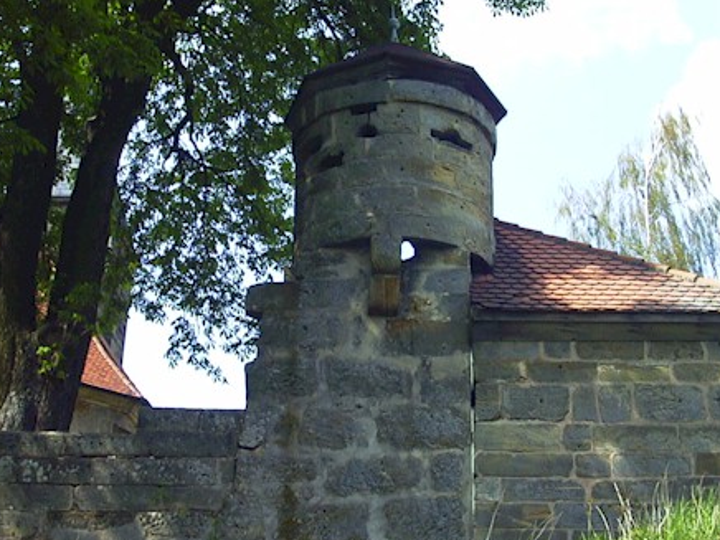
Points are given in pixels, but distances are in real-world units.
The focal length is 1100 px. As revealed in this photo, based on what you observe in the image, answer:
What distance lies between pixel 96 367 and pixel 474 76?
1079cm

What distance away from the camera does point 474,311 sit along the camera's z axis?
8.31m

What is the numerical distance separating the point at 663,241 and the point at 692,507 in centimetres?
1594

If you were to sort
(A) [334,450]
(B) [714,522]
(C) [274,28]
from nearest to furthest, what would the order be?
(B) [714,522] → (A) [334,450] → (C) [274,28]

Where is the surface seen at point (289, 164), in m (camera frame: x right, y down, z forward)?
(-0.83, -1.26, 13.14)

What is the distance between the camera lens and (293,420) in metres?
8.17

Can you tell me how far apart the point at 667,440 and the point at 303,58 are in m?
6.18

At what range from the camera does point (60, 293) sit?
366 inches

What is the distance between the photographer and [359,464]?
805cm

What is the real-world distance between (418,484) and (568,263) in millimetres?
2352

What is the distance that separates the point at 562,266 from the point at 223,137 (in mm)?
4984

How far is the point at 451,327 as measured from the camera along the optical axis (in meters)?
8.38

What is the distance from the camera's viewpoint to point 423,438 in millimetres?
8093

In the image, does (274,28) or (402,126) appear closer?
(402,126)

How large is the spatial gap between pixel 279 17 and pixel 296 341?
488 centimetres

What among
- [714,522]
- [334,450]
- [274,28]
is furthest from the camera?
[274,28]

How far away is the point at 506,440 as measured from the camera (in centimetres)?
812

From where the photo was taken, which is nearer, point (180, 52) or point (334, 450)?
point (334, 450)

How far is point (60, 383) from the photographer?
900 cm

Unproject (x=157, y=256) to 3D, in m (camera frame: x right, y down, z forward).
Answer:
(-2.23, -0.15, 12.23)

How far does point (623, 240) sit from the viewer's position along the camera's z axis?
23322mm

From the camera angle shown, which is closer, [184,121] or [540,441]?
[540,441]

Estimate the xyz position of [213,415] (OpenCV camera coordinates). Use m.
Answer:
(-1.08, 1.08, 8.21)
